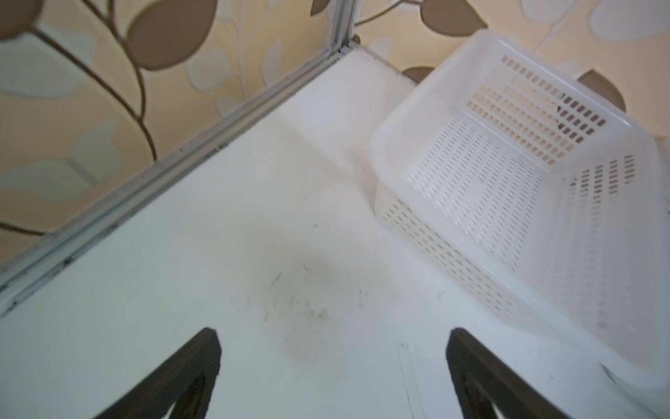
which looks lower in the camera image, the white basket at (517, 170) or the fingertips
The fingertips are lower in the camera image.
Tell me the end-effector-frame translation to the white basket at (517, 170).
Move 0.297m to the right, 0.028m down and 0.293m forward.
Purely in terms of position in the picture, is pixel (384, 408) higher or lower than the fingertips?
In the picture, pixel (384, 408) appears lower than the fingertips.
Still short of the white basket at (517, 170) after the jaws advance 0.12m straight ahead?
yes
